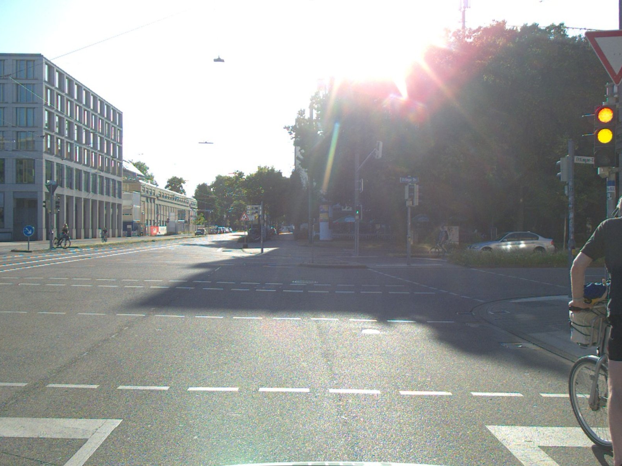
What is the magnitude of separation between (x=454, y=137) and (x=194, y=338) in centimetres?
3641

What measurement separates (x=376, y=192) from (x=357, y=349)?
121 feet

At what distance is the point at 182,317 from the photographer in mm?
11236

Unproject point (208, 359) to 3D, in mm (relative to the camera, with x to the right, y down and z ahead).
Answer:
(-1244, 1456, 7583)

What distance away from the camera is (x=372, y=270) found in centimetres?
2298

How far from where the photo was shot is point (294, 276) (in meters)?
20.5

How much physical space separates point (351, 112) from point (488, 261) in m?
24.6

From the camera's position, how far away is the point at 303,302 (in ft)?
45.1

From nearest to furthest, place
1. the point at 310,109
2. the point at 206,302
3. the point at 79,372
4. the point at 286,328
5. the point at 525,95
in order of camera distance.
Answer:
the point at 79,372
the point at 286,328
the point at 206,302
the point at 525,95
the point at 310,109

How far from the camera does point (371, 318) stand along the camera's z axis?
37.9 feet

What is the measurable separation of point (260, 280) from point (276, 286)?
1684 mm

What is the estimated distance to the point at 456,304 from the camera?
46.0 ft

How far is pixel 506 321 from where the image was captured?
37.1ft

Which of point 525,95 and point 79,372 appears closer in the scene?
point 79,372

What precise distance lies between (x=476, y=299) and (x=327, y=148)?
3404cm

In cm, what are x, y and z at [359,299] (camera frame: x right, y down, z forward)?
(111, 147, 1452)

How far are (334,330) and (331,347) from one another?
5.00ft

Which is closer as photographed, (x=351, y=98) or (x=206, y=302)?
(x=206, y=302)

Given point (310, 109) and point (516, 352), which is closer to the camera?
point (516, 352)

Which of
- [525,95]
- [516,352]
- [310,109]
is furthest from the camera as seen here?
[310,109]

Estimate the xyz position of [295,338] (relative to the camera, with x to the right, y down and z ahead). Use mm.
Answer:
(-235, 1490, 9309)

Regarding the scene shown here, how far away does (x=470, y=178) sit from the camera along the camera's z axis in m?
42.2

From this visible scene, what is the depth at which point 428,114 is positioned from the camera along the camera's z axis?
1691 inches
